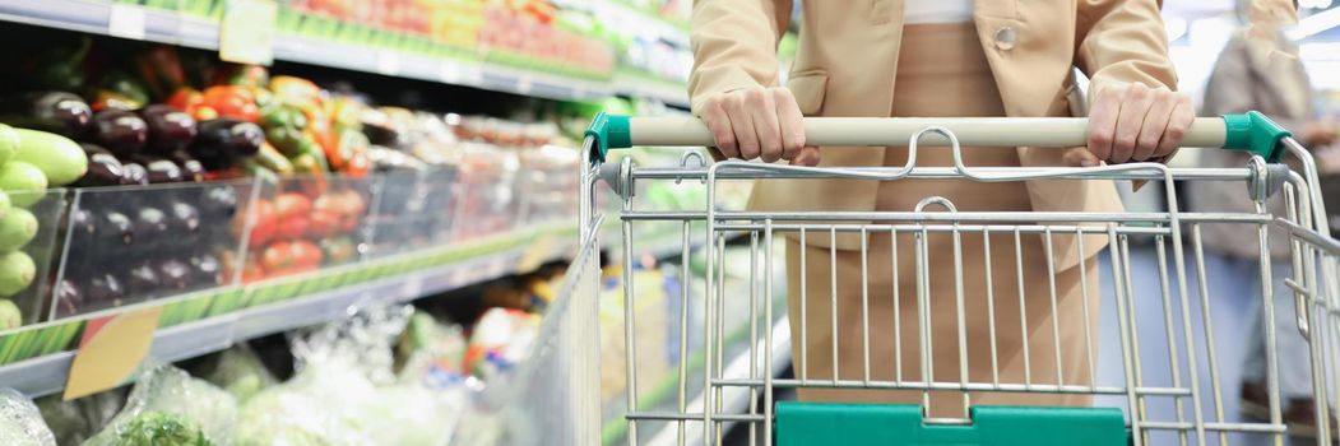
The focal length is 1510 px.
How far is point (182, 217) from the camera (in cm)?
158.9
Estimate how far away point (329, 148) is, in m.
2.13
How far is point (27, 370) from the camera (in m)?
1.36
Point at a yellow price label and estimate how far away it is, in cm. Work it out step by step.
Location: (111, 351)
Edge pixels: (64, 396), (161, 307)
Span in pixels = √((161 − 64)² + (396 − 307)²) = 132 px
True span ≈ 12.8 cm
Distance = focal length × true span / span in pixels = 1510 × 12.8 / 132 = 146.4 cm
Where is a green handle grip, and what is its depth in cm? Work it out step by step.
Location: (961, 128)
Edge pixels: (585, 133), (1288, 133)
Span in pixels = 1288 − 585 = 703 px
True span ≈ 56.5 cm
Distance = focal length × true span / span in pixels = 1510 × 56.5 / 703 = 121.4 cm
